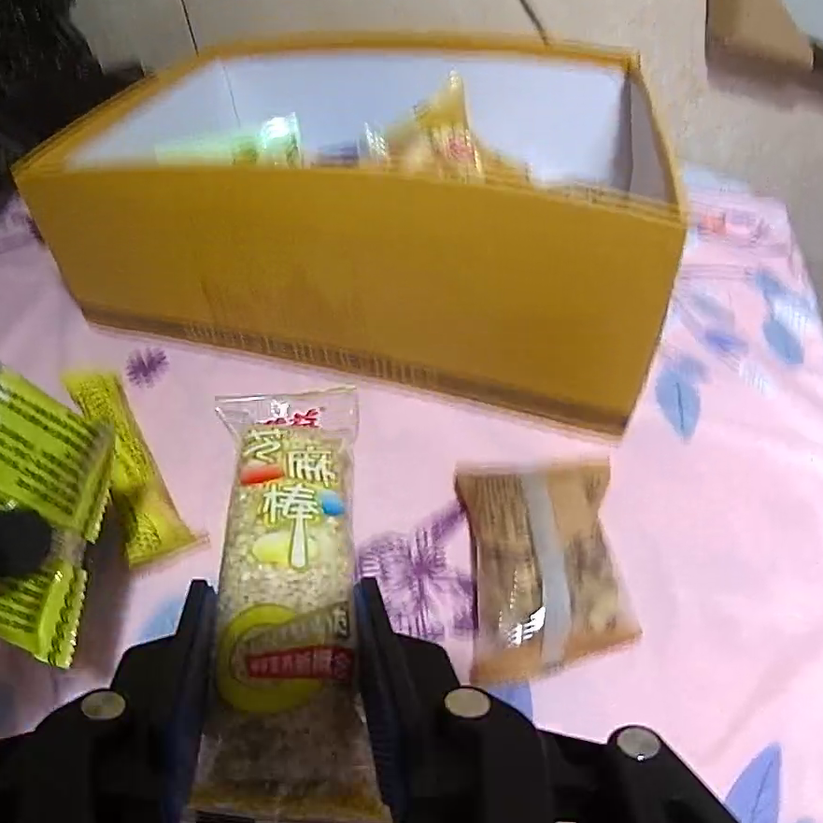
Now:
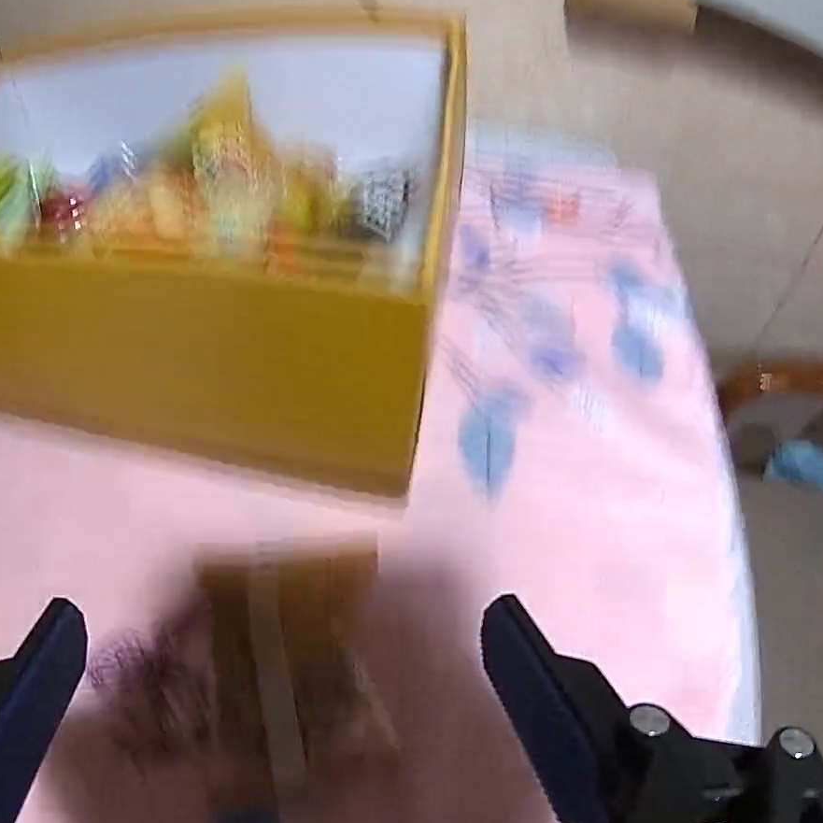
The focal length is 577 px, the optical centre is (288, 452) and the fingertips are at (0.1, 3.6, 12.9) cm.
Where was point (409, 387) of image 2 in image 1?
[656, 313]
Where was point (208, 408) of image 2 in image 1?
[453, 339]
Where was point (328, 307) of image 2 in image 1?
[593, 226]
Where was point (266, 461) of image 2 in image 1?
[500, 396]
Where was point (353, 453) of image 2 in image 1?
[584, 387]
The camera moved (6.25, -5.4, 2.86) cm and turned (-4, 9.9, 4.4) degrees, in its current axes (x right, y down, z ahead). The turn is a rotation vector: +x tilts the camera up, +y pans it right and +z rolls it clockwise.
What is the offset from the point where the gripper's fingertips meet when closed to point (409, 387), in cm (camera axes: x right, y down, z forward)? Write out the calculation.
Match in image 1: (656, 313)
Lens distortion: too large to triangulate
Depth by eye ~ 15.7 cm
Right of the camera = (x - centre x) * depth / focal length = (409 - 288) * 15.7 / 577 = 3.3 cm
Down from the camera = (y - centre y) * depth / focal length = (387 - 452) * 15.7 / 577 = -1.8 cm
Offset = (right, down, depth) - fingertips = (3.3, -1.8, 15.7) - (0.1, 3.6, 12.9) = (3.2, -5.4, 2.8) cm
Between the fingers? no
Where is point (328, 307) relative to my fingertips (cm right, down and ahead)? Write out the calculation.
Match in image 1: (593, 226)
Lens distortion: too large to triangulate
Depth by eye ~ 13.9 cm
Right of the camera = (x - centre x) * depth / focal length = (328 - 288) * 13.9 / 577 = 1.0 cm
Down from the camera = (y - centre y) * depth / focal length = (307 - 452) * 13.9 / 577 = -3.5 cm
Offset = (right, down, depth) - fingertips = (1.0, -3.5, 13.9) - (0.1, 3.6, 12.9) = (0.9, -7.1, 1.0) cm
Between the fingers? no
